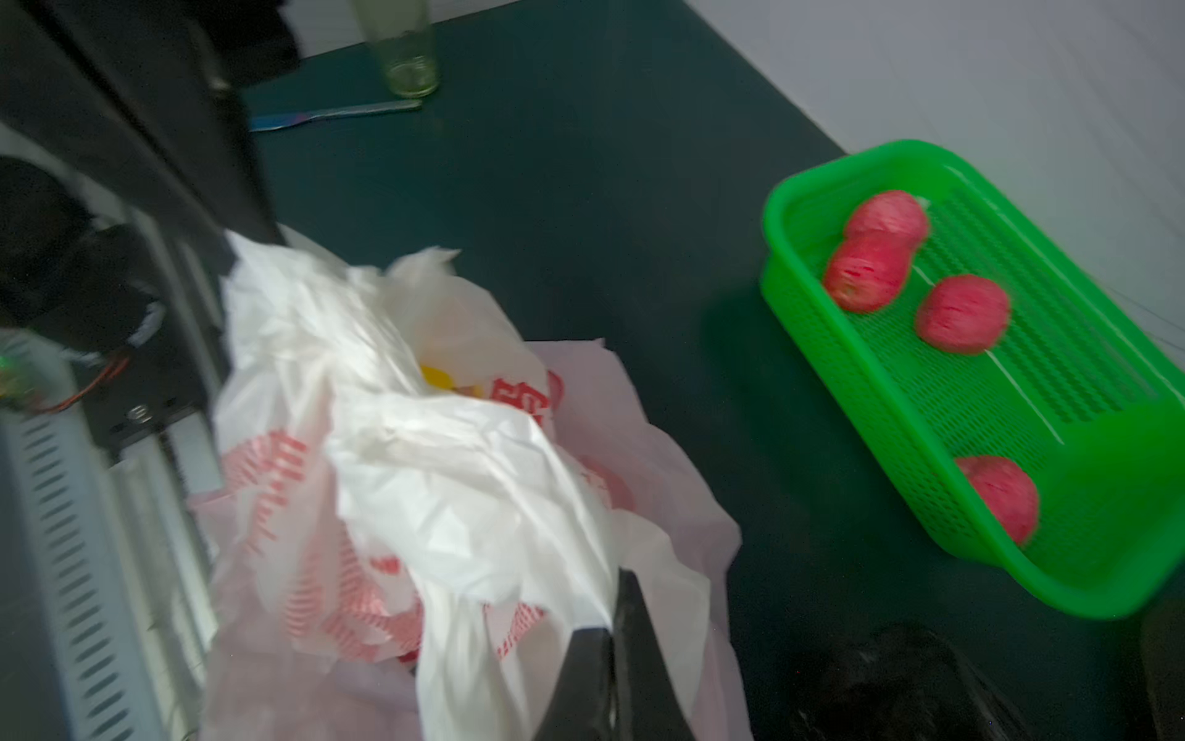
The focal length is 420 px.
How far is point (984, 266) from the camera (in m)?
0.441
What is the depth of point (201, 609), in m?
0.287
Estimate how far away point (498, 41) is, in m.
0.586
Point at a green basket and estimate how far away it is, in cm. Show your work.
Pixel: (1071, 402)
Endpoints: (885, 469), (1082, 272)
Size in pixels = sqrt((1082 - 885)^2 + (469 - 272)^2) = 279 px
Physical size ≈ 25.3 cm
Depth = focal length * physical size / size in pixels = 420 * 25.3 / 279 = 38.1 cm
